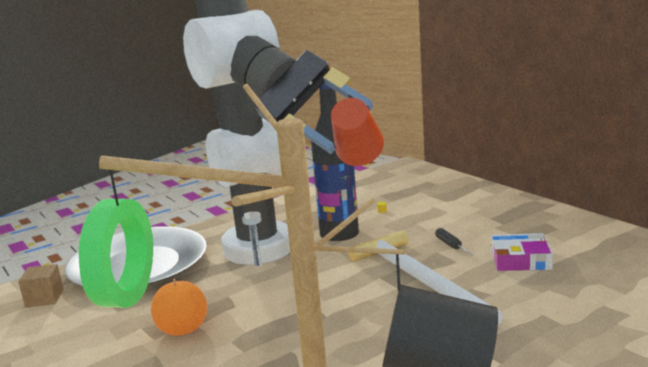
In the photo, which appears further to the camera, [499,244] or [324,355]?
[499,244]

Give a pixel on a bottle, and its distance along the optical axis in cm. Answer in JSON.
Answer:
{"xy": [332, 178], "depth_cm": 124.9}

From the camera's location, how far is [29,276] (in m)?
1.142

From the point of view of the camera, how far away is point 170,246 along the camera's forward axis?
4.329ft

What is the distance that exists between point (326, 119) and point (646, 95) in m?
0.573

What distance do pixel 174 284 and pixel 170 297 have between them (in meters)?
0.024

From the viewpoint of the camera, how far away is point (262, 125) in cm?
120.0

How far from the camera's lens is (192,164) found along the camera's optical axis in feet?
14.919

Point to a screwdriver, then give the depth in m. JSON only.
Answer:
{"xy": [449, 239], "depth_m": 1.220}

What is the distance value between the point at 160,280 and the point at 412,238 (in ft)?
1.503

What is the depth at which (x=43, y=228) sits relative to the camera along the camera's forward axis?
3.683 metres

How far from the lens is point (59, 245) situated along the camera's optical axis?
344.9cm

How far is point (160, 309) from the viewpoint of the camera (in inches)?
38.96

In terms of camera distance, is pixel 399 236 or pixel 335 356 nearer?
pixel 335 356

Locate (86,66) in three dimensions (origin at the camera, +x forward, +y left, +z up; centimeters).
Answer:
(421.2, 144.6, 71.5)

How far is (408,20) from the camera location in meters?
3.961

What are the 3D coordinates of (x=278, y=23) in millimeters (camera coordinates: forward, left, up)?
(4549, 299, 1054)

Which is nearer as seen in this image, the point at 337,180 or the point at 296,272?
the point at 296,272

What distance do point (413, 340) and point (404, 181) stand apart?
0.934 meters
